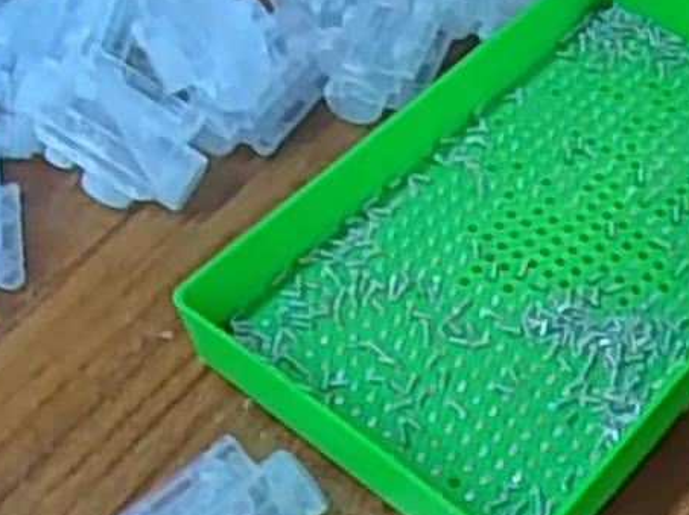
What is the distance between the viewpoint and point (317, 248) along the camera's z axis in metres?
0.439

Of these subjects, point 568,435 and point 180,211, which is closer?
point 568,435

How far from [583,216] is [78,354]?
0.187m

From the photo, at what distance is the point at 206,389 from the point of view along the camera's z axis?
42.2 centimetres

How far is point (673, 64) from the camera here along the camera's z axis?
485mm

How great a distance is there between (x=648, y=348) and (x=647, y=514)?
2.18 inches

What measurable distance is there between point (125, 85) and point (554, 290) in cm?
17.6

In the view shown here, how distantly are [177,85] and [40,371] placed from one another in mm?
117

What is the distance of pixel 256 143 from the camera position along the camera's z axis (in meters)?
0.490

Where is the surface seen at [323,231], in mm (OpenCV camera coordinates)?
(-7, -9, 444)

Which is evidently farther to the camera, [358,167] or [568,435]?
[358,167]

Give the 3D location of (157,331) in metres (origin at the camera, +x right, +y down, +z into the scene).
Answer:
(-0.066, 0.027, 0.441)

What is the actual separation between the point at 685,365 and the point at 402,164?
0.135 metres

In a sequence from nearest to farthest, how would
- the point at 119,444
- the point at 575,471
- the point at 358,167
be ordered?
the point at 575,471
the point at 119,444
the point at 358,167

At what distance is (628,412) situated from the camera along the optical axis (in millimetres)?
383

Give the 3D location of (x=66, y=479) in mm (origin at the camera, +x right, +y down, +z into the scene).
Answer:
(-90, 72, 405)

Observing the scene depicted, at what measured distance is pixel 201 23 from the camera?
463 mm

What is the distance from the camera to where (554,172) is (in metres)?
0.453

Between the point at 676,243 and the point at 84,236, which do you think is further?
the point at 84,236

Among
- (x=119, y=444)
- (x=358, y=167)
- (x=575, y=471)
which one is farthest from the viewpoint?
(x=358, y=167)

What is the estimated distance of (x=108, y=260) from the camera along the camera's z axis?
46.2cm

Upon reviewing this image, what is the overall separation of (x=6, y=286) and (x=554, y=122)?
0.213 metres

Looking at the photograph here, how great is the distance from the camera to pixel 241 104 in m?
0.468
